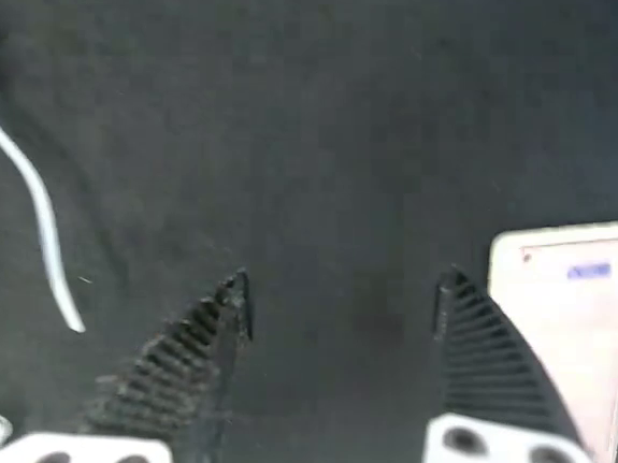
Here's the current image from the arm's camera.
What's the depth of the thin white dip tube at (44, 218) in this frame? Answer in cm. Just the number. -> 18.5
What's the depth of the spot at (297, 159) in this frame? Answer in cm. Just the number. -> 19.5
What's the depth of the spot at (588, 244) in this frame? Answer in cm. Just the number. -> 22.4
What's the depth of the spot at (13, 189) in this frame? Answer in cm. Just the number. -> 18.0
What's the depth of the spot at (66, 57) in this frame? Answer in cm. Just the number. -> 17.2
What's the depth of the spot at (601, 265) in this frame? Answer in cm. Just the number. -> 22.7
